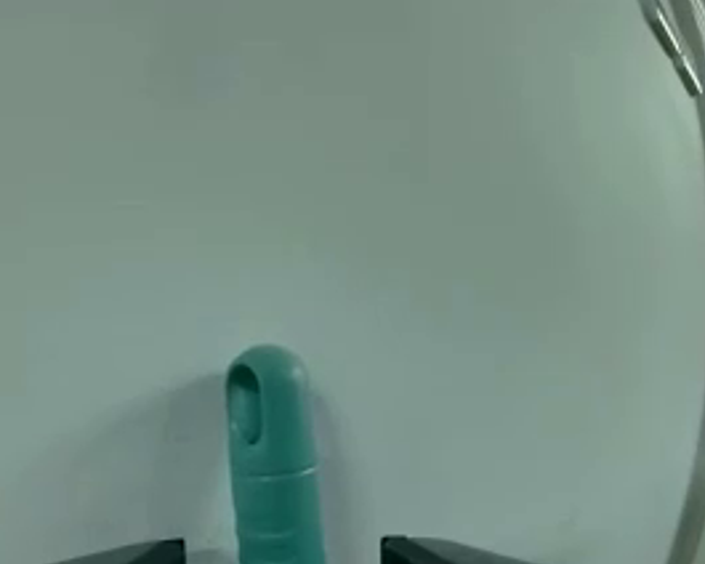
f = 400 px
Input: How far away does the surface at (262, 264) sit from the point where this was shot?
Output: About 107 mm
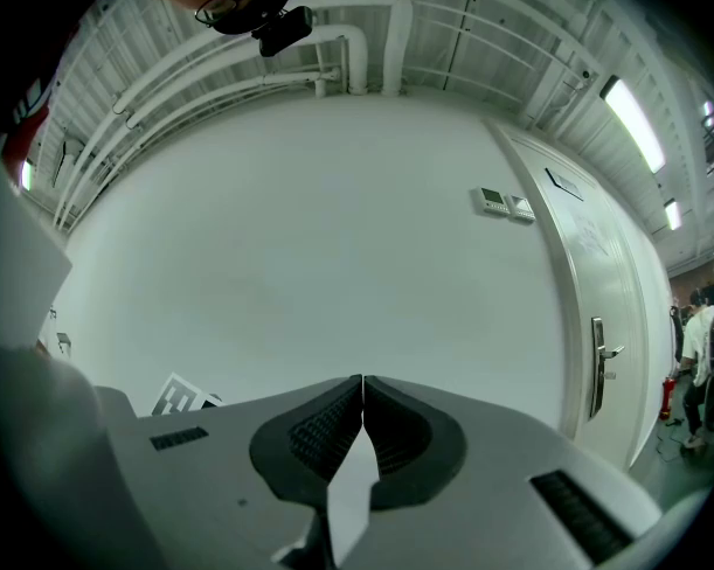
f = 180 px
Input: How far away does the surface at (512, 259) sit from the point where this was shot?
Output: About 352 mm
